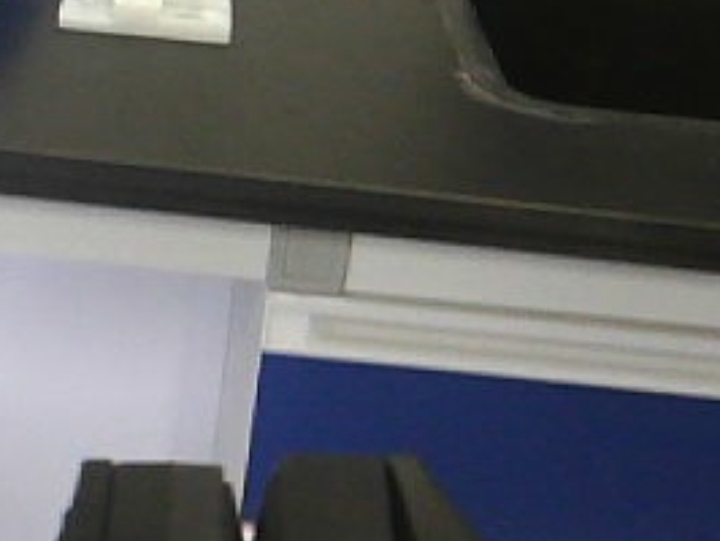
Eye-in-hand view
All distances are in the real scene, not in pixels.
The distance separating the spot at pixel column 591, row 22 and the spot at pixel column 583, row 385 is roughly 52.0 centimetres.
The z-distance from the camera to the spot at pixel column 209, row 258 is 64.4 centimetres.
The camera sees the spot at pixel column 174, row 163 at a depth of 60.7 centimetres.
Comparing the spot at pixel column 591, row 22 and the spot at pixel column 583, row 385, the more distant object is the spot at pixel column 591, row 22.
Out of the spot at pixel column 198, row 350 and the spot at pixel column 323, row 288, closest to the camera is the spot at pixel column 323, row 288.
